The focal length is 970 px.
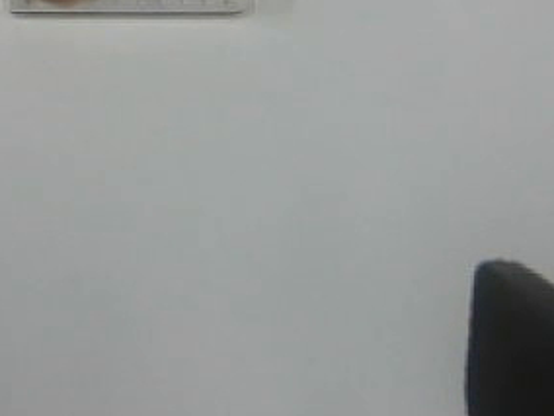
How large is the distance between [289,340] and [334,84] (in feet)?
0.412

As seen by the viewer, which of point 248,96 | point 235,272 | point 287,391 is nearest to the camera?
point 287,391

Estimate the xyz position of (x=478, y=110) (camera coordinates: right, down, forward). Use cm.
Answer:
(8.7, -4.3, 43.4)

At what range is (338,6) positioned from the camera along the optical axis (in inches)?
18.33

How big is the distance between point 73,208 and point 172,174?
44mm

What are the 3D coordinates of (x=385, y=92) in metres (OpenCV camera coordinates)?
(0.048, -0.051, 0.438)

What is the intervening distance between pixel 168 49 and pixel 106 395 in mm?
167

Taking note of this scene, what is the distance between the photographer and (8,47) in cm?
44.7

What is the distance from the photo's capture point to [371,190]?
1.344 ft

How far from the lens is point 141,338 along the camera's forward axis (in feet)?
1.215

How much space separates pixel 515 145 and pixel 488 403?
1.038 feet

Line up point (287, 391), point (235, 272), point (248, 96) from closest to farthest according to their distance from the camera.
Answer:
point (287, 391)
point (235, 272)
point (248, 96)

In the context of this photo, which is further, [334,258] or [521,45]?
[521,45]

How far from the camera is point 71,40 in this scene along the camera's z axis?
1.477 feet

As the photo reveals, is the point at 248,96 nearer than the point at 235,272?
No

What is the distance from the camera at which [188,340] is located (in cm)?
37.1

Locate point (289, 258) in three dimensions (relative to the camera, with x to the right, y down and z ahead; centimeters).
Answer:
(0.5, 2.0, 39.1)

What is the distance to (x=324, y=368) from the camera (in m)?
0.368

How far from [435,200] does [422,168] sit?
0.016 metres

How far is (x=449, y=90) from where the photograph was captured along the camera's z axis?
439 mm

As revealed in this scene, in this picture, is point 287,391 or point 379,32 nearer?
point 287,391

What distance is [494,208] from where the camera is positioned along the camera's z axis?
40.7 centimetres

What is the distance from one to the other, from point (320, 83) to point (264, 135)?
0.039m
